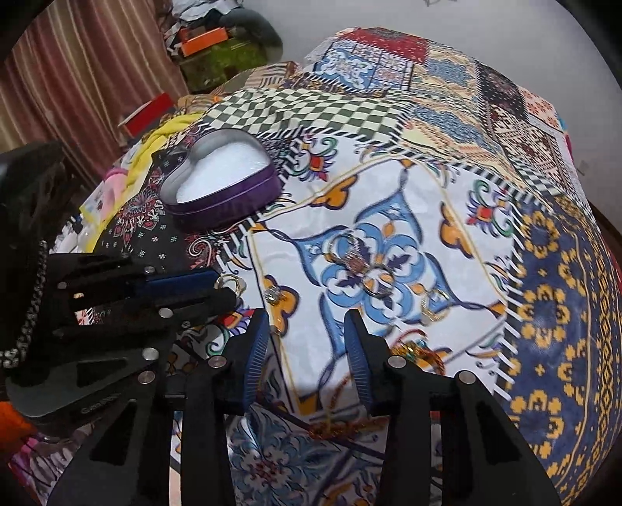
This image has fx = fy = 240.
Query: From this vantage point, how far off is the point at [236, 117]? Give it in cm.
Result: Somewhere near 26.2cm.
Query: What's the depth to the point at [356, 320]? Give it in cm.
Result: It's 10.7cm away.
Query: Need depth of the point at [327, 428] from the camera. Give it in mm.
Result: Approximately 104mm.
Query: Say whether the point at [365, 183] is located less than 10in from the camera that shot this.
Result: yep
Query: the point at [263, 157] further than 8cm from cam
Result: yep
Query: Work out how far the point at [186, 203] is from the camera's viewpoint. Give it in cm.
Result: It's 15.7cm away.
